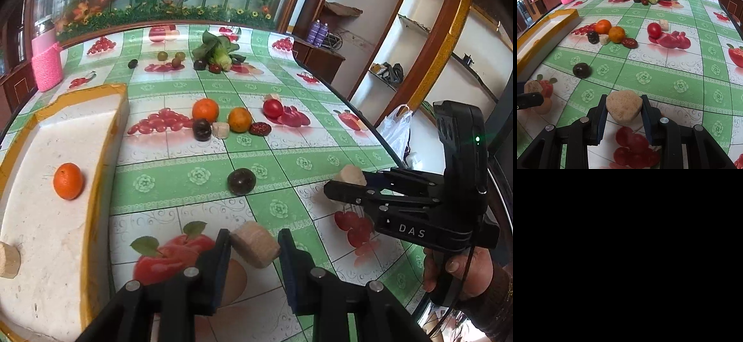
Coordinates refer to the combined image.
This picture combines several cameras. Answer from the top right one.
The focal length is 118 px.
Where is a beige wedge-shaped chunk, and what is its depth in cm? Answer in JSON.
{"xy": [624, 106], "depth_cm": 9.3}
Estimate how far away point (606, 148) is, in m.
0.115
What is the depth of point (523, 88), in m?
0.121
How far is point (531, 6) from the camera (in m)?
1.483
